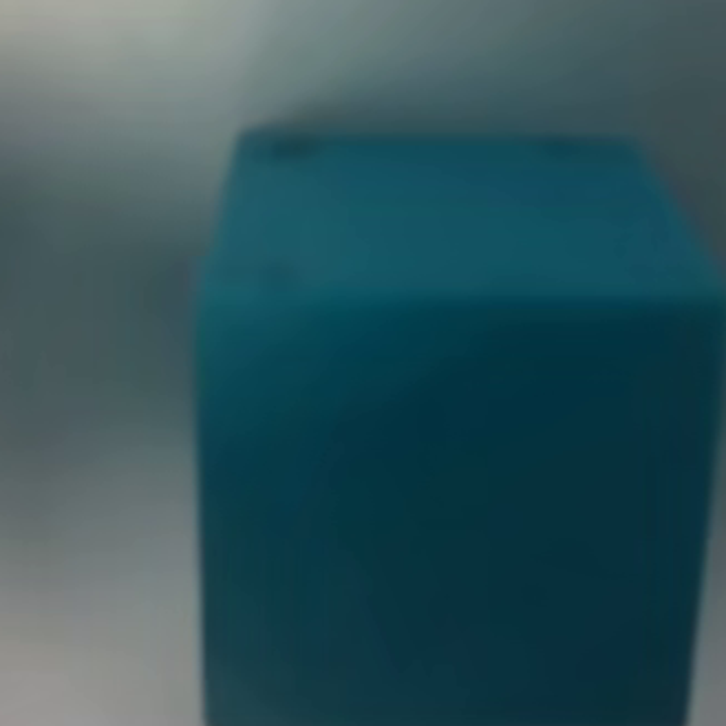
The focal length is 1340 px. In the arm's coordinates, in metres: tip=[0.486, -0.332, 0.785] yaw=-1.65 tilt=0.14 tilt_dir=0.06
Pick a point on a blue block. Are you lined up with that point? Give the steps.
Blue block: at (462, 336)
Where the gripper would land: (378, 557)
Error right in the picture ≈ 0.005 m
Error up in the picture ≈ 0.025 m
Picture right, in the arm's axes = (cos(yaw), sin(yaw)) = (cos(-1.65), sin(-1.65)) = (-0.079, -0.997)
Picture up, in the arm's axes = (-sin(yaw), cos(yaw)) = (0.997, -0.079)
Move = error right × picture right + error up × picture up = 0.005 × (-0.079, -0.997) + 0.025 × (0.997, -0.079) = (0.025, -0.007) m
Goal = tip + move = (0.486, -0.332) + (0.025, -0.007) = (0.511, -0.339) m
Distance to move = √(0.025² + (-0.007)²) = 0.026 m
Lined up (within 0.02 m)? 0.026 ≥ 0.02, so no
